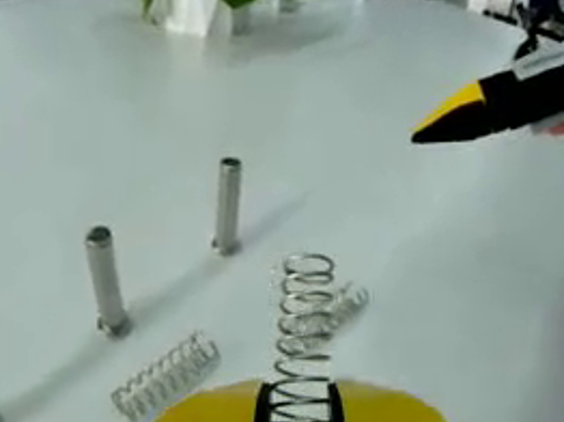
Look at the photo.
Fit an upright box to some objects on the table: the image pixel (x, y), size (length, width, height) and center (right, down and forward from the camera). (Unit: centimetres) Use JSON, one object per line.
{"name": "metal pin", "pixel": [113, 319], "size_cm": [1.2, 0.9, 5.8], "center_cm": [-7.8, 3.6, 19.1]}

